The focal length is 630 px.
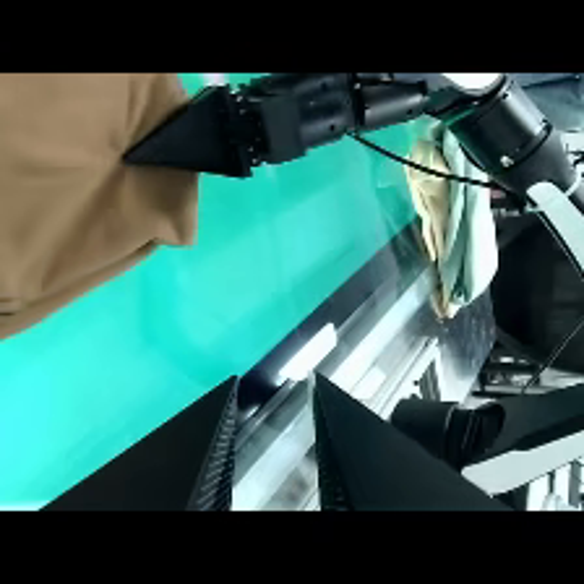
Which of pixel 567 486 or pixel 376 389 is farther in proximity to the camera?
pixel 567 486

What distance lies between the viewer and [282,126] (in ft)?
1.263

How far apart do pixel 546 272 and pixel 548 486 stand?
1.878 feet

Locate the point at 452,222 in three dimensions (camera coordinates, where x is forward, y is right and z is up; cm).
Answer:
(89.7, 25.8, 11.4)

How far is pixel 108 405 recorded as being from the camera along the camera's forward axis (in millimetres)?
446

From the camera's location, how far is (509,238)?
170.1 centimetres

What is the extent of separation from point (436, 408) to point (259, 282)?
30.1 cm

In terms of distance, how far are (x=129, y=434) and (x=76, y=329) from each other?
0.092 m

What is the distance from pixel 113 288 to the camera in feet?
1.467

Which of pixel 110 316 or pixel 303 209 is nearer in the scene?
pixel 110 316

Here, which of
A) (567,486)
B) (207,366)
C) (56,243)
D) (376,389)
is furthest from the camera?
(567,486)

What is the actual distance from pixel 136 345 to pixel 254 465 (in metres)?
0.179

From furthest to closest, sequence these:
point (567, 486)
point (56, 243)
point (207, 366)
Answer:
1. point (567, 486)
2. point (207, 366)
3. point (56, 243)

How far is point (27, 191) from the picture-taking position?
376mm

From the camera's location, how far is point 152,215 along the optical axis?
431 millimetres

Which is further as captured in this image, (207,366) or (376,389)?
(376,389)

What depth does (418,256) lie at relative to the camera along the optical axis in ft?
3.011

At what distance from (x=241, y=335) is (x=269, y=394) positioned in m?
0.076

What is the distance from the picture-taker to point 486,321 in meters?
1.198

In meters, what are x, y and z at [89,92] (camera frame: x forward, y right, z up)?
(0.389, -0.113, 0.131)

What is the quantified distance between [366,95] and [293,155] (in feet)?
0.201

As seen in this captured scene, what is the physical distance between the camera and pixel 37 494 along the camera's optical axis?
0.399m

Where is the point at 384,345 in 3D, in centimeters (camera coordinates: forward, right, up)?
(81.0, 14.5, -5.6)
